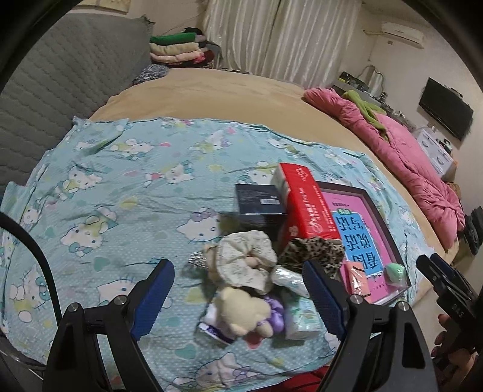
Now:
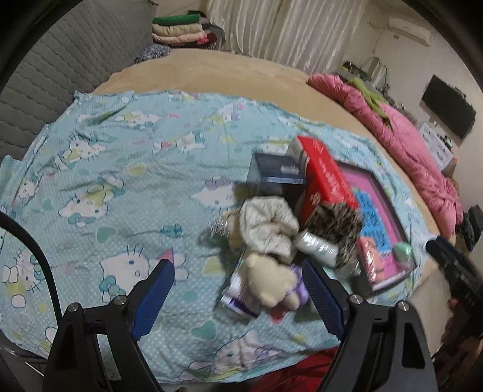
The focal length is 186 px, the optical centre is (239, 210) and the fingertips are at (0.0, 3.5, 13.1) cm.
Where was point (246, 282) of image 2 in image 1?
[220, 313]
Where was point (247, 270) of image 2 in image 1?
[220, 302]
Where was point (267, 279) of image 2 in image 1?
[238, 312]
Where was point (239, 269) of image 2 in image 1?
[215, 300]
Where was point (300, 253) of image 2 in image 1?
[275, 285]
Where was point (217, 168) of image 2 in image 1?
[203, 199]
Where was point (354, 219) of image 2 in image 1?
[331, 251]
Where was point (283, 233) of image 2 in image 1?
[261, 265]
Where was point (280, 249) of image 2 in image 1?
[253, 282]
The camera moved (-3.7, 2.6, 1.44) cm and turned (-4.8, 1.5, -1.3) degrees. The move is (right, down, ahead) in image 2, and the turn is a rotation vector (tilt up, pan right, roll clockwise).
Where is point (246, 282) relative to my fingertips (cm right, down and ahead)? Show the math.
Same point in image 1: (220, 313)
Lens distortion: too large to triangulate
Depth by eye ≈ 19.3 cm
Right of the camera ≈ 0.8 cm
Down from the camera ≈ 7.8 cm
From the fingertips = (right, down, depth) - fingertips = (0.8, 7.8, 19.3) - (0.0, 3.5, 13.1) = (0.8, 4.3, 6.2) cm
Would the fingertips close on that exact spot? no
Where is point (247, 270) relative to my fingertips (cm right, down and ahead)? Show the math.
Same point in image 1: (220, 302)
Lens distortion: small
Corrected for the turn = (220, 302) rotated by (4.8, -1.5, 1.3) degrees = (214, 283)
Shift in x = 214 - 247 = -33 px
Pixels from centre = 214 - 239 = -25 px
Depth = (focal length * move right - pixels from centre * move ahead) / shift = (186 * (-3.7) - (-25) * 1.44) / (-33) = (-688.2 - (-36)) / (-33) = -652.2 / (-33) = 19.8 cm
Right of the camera ≈ 0.8 cm
Down from the camera ≈ 6.6 cm
From the fingertips = (right, down, depth) - fingertips = (0.8, 6.6, 19.8) - (0.0, 3.5, 13.1) = (0.8, 3.1, 6.7) cm
Would the fingertips close on that exact spot? no
